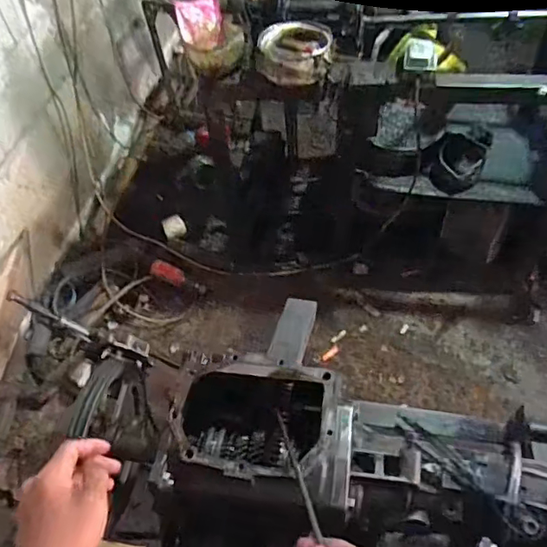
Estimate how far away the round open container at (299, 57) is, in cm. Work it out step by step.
Endpoints: (256, 52), (333, 52)
True span ≈ 18.8 cm
Apparent span = 333 - 256 = 77 px
Focal length ≈ 530 px
Distance = focal length × true span / apparent span = 530 × 18.8 / 77 = 129.4 cm
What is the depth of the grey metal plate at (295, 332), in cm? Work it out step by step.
Endpoints: (302, 299), (282, 364)
True span ≈ 12.1 cm
Apparent span = √((302 - 282)² + (364 - 299)²) = 68 px
Distance = focal length × true span / apparent span = 530 × 12.1 / 68 = 94.3 cm
